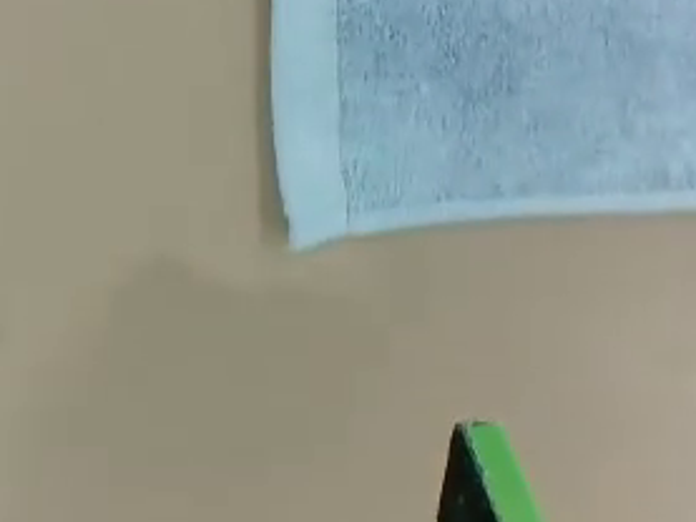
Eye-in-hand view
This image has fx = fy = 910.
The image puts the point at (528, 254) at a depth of 279 millimeters.
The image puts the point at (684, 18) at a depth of 261 millimeters.
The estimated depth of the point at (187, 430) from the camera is 276 millimeters.
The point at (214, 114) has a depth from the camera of 239 millimeters.
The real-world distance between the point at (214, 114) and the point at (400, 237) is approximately 66 millimeters.
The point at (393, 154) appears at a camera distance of 255 millimeters.
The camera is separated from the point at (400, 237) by 266 millimeters.
